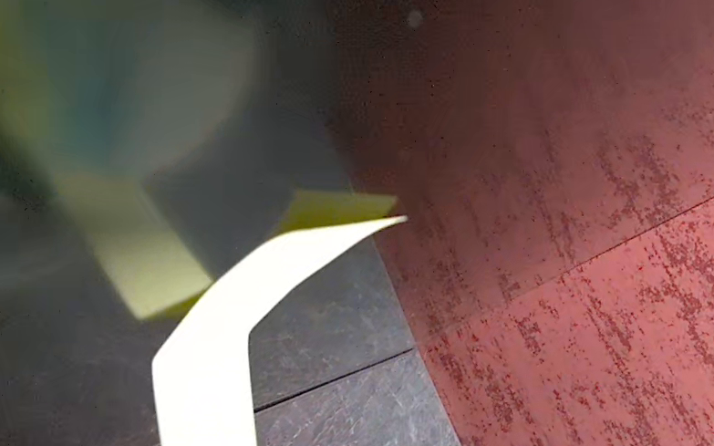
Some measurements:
**Question:** Range to the surface at <457, 411>? Give it in cm.
**Answer:** 78.6

**Question:** How far is the surface at <553, 443> from me, looking through this camera? Give it in cm.
**Answer:** 70.9

**Question:** Need depth of the surface at <712, 303> from the camera. Give it in cm.
**Answer:** 61.0

**Question:** Depth of the surface at <577, 344> from the viewer? Give it in cm.
**Answer:** 68.9

**Question:** Using depth, how far is the surface at <553, 443> from the surface at <577, 344>? Give it in cm.
**Answer:** 11.7

**Question:** depth from camera for the surface at <339, 409>
Give it in cm.
**Answer:** 59.6

**Question:** How far would I have to move to get from the surface at <339, 409> to the surface at <457, 411> in a straight line? Give it in cm.
**Answer:** 24.6

